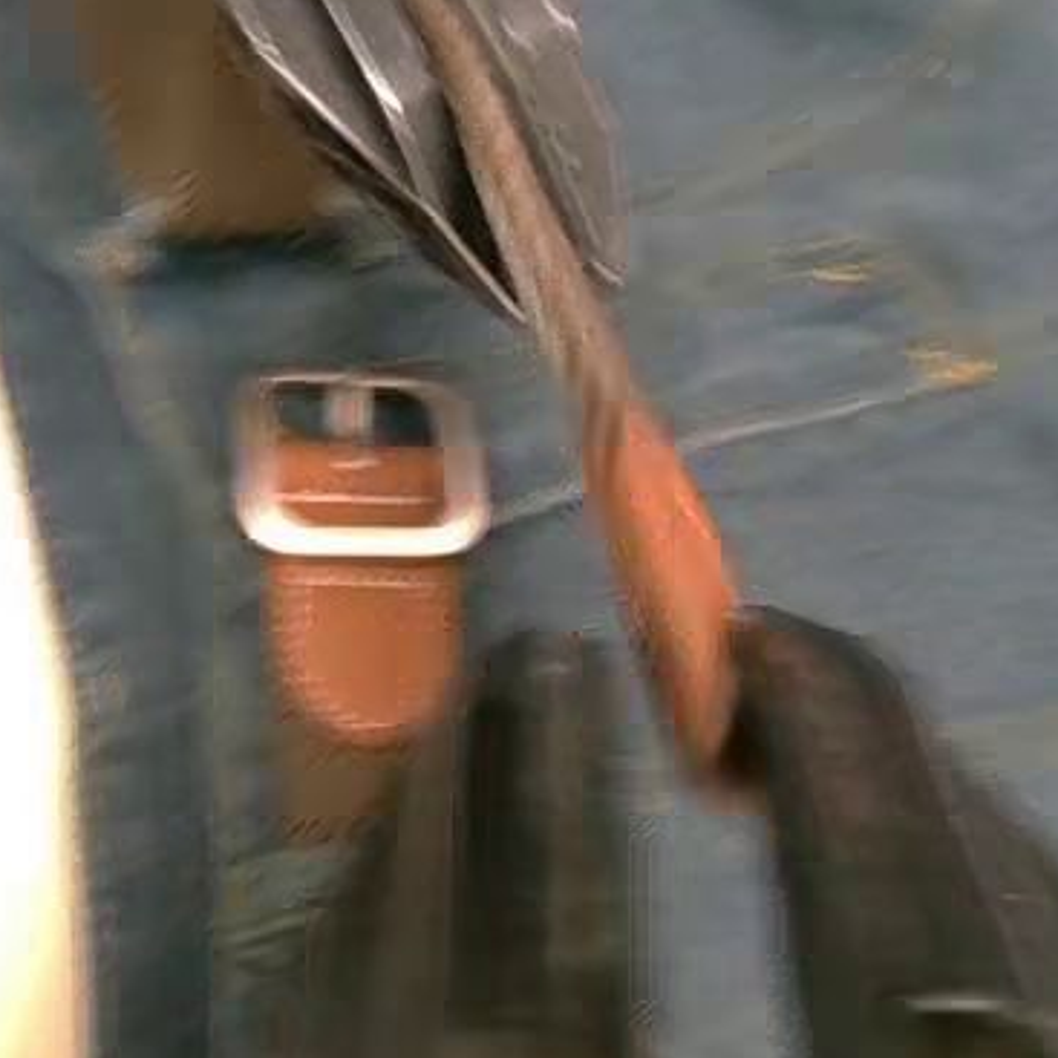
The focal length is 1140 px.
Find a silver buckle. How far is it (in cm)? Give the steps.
Position in the image: (462, 520)
Endpoints: (237, 467), (485, 467)
Size in pixels = 485 − 237 = 248 px
Actual size ≈ 4.6 cm
Distance = focal length × actual size ÷ size in pixels = 1140 × 4.6 ÷ 248 = 21.1 cm
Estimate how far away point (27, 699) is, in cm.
22.3
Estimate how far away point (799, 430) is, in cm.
24.3
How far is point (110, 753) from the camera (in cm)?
21.7
